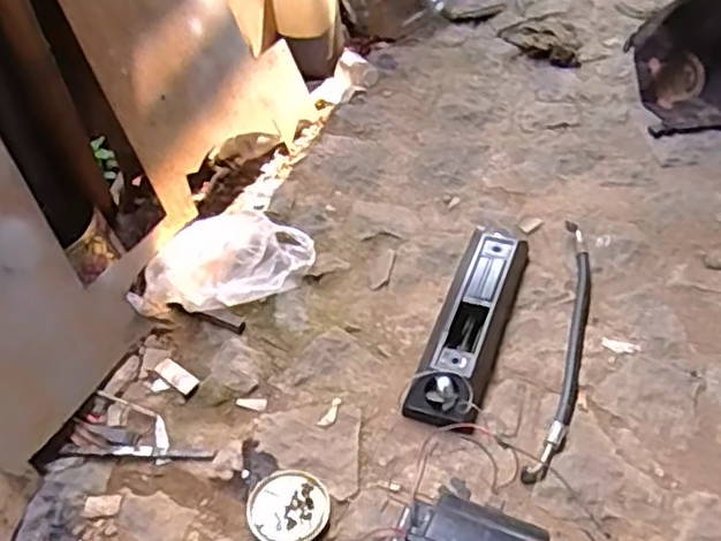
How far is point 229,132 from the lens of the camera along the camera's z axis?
55.98 inches

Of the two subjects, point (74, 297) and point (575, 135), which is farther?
point (575, 135)

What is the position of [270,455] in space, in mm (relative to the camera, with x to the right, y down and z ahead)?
(-127, 259, 1025)

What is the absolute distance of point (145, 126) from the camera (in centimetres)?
121.4

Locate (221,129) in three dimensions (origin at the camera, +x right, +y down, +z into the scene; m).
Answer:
(-0.265, -0.270, 1.397)

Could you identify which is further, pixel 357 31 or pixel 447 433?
pixel 357 31

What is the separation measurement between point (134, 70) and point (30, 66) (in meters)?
0.162

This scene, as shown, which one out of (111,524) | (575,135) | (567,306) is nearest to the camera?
(111,524)

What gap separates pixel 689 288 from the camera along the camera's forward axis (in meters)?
1.212

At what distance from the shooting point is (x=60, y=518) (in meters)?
0.965

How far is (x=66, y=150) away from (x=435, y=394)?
0.744 metres

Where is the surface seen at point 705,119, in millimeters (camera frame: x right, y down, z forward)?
(709, -311, 1501)

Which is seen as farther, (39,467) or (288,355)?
(288,355)

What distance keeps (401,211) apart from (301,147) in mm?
314

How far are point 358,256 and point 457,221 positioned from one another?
0.204 metres

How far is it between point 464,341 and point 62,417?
601 millimetres

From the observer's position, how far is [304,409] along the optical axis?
1.079m

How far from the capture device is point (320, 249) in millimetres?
1312

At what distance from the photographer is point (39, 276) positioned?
1022mm

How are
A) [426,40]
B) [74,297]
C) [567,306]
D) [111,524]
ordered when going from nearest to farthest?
[111,524]
[74,297]
[567,306]
[426,40]

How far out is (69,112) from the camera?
1.214m

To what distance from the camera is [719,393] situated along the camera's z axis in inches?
41.99

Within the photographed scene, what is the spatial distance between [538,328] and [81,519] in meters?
0.728
